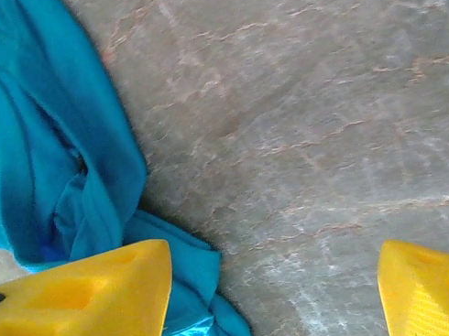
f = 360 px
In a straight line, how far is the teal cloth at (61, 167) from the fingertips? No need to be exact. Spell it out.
nine inches

